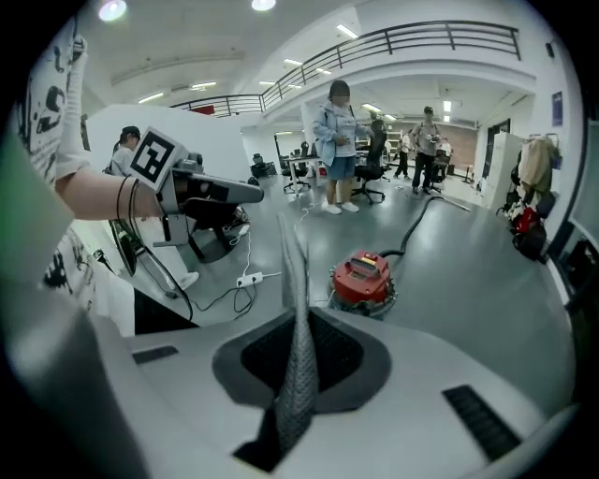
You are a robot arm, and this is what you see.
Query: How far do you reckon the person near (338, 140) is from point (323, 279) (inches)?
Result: Around 55.9 in, point to point.
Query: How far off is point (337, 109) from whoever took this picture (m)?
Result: About 1.208 m.
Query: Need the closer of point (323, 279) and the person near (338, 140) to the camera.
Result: Point (323, 279) sits closer.
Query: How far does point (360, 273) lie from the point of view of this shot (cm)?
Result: Maybe 53.0 cm.
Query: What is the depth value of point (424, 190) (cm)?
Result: About 230.1 cm from the camera.
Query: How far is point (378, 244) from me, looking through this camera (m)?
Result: Roughly 1.290 m.
